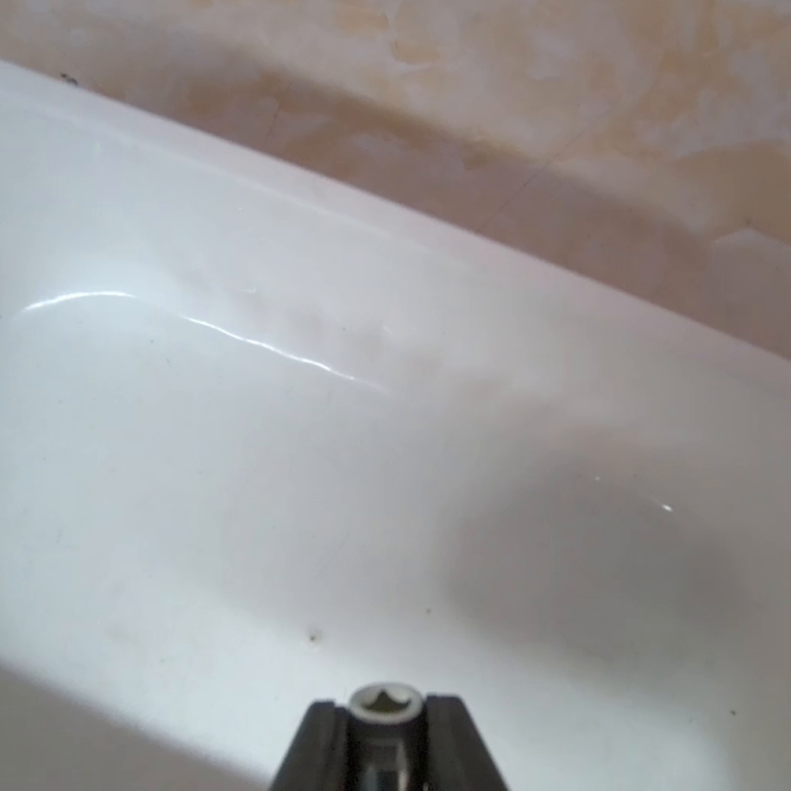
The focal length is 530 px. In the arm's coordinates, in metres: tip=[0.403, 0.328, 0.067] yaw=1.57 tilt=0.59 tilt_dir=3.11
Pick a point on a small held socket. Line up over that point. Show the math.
Small held socket: pixel (383, 762)
Spot straight below the gripper: (382, 741)
Error right in the picture ≈ 0.000 m
Error up in the picture ≈ 0.002 m
Picture right, in the arm's axes = (cos(yaw), sin(yaw)) = (cos(1.57), sin(1.57)) = (0.001, 1.000)
Picture up, in the arm's axes = (-sin(yaw), cos(yaw)) = (-1.000, 0.001)
Move = error right × picture right + error up × picture up = 0.000 × (0.001, 1.000) + 0.002 × (-1.000, 0.001) = (-0.002, 0.000) m
Target = tip + move = (0.403, 0.328) + (-0.002, 0.000) = (0.401, 0.328) m
Length of the move = √((-0.002)² + 0.000²) = 0.002 m
Lined up to begin with (within 0.02 m)? 0.002 < 0.02, so yes
